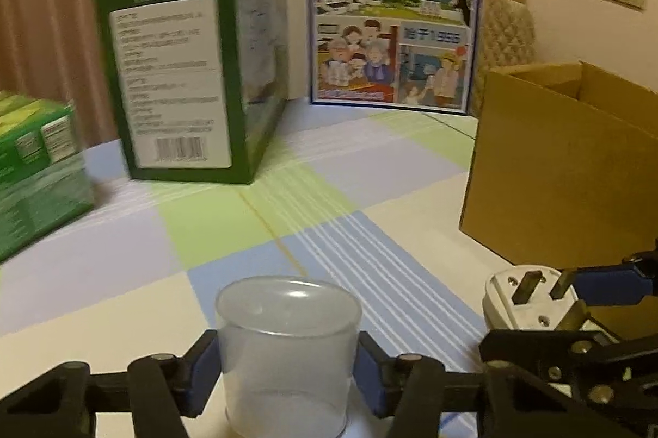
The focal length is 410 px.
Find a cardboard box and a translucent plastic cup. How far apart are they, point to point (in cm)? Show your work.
Cardboard box: at (191, 33), depth ≈ 28.7 cm
Translucent plastic cup: at (288, 332), depth ≈ 12.0 cm
Gap in the image plane ≈ 20.7 cm
Depth gap = 28.7 - 12.0 = 16.7 cm
Distance = sqrt(gap in the image plane^2 + depth gap^2) = sqrt(20.7^2 + 16.7^2) = 26.6 cm
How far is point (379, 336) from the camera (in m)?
0.224
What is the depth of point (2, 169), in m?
0.250
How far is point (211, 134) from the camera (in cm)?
34.0
